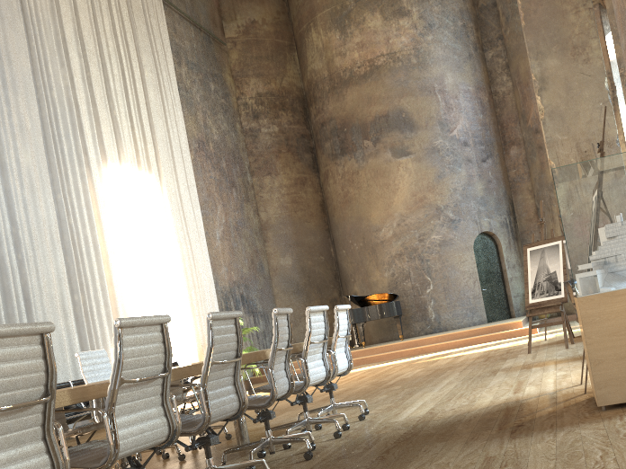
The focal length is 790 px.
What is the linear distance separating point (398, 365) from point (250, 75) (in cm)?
1045

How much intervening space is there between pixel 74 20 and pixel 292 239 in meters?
8.81

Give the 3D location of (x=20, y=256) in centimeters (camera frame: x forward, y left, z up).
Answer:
(1113, 400, -32)

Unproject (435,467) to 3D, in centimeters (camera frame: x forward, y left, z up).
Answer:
(398, -63, -121)

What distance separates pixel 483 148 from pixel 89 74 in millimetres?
10222

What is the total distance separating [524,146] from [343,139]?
4793mm

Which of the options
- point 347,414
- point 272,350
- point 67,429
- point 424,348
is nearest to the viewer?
point 272,350

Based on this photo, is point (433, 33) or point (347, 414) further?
point (433, 33)

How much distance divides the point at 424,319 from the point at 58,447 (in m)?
16.9

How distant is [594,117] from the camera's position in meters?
12.4

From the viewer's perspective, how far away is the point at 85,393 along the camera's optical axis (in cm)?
342

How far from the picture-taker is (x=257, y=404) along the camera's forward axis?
5.07 metres

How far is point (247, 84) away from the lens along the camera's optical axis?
71.1 ft

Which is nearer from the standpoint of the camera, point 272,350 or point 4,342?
point 4,342

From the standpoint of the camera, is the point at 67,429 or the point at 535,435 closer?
the point at 535,435

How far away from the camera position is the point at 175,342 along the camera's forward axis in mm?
14732

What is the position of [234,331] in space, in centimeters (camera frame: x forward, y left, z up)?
(458, 46, -57)

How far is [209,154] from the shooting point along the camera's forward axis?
18.9 m

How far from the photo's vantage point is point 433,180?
19699mm

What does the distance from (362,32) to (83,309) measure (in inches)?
446

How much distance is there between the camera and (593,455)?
139 inches

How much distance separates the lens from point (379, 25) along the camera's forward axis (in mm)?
20283

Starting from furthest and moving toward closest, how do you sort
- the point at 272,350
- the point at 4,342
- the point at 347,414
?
1. the point at 347,414
2. the point at 272,350
3. the point at 4,342
